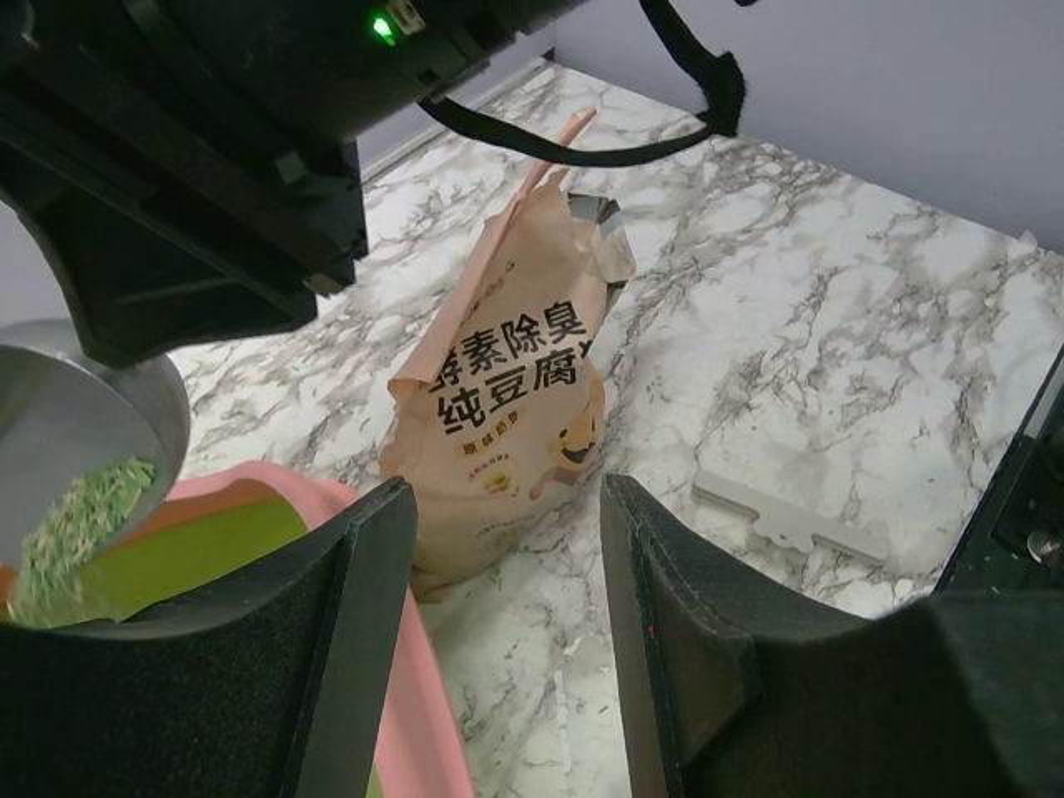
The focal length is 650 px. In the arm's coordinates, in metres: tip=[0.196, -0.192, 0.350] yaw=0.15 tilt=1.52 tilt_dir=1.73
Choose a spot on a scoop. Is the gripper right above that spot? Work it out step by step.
Scoop: pixel (75, 416)
Spot straight below the gripper: (555, 750)
Offset right in the picture ~ -0.165 m
Offset up in the picture ~ 0.066 m
Picture right, in the arm's axes = (cos(yaw), sin(yaw)) = (cos(0.15), sin(0.15)) = (0.989, 0.149)
Picture up, in the arm's axes = (-sin(yaw), cos(yaw)) = (-0.149, 0.989)
Move = offset right * picture right + offset up * picture up = -0.165 * (0.989, 0.149) + 0.066 * (-0.149, 0.989) = (-0.173, 0.041) m
Goal = tip + move = (0.196, -0.192) + (-0.173, 0.041) = (0.023, -0.151) m
Distance to move = sqrt((-0.173)**2 + 0.041**2) = 0.178 m
Lined up (within 0.02 m)? 0.178 >= 0.02, so no
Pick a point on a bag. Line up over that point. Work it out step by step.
Bag: pixel (501, 391)
Spot straight below the gripper: (555, 750)
Offset right in the picture ~ -0.022 m
Offset up in the picture ~ 0.161 m
Picture right, in the arm's axes = (cos(yaw), sin(yaw)) = (cos(0.15), sin(0.15)) = (0.989, 0.149)
Picture up, in the arm's axes = (-sin(yaw), cos(yaw)) = (-0.149, 0.989)
Move = offset right * picture right + offset up * picture up = -0.022 * (0.989, 0.149) + 0.161 * (-0.149, 0.989) = (-0.046, 0.156) m
Goal = tip + move = (0.196, -0.192) + (-0.046, 0.156) = (0.150, -0.036) m
Distance to move = sqrt((-0.046)**2 + 0.156**2) = 0.163 m
Lined up already (within 0.02 m)? 0.163 >= 0.02, so no
